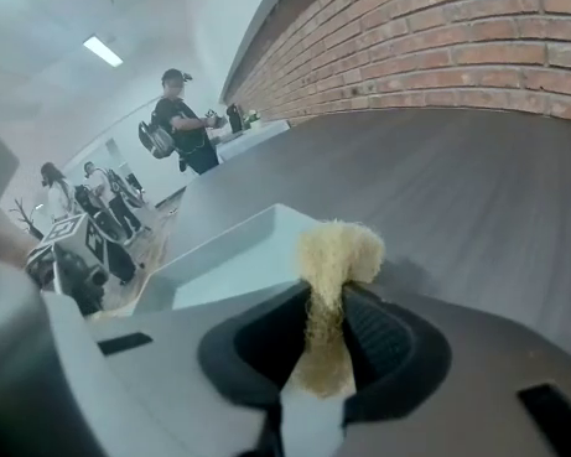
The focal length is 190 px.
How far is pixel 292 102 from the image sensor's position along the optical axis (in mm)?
1122

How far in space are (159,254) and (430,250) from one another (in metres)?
2.84

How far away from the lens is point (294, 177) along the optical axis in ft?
1.28

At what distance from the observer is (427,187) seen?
0.19 m

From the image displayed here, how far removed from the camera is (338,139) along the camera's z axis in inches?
18.46

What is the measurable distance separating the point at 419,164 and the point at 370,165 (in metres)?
0.09

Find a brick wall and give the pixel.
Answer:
[527,14]

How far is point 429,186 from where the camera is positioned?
0.19 metres

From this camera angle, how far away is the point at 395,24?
0.929 feet

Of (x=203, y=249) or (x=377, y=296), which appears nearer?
(x=377, y=296)

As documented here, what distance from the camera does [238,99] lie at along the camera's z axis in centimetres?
241.3

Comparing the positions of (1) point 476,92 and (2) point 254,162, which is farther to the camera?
(2) point 254,162

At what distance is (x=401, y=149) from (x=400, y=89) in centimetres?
37.2

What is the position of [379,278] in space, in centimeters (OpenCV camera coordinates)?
(8.1, 4.7, 15.4)

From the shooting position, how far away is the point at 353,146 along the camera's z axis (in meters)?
0.39

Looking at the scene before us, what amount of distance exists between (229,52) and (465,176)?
200.9cm

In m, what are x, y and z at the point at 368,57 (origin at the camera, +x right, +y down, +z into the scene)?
(0.273, -0.605, 0.449)

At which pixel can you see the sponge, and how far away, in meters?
(336, 254), 0.108 meters
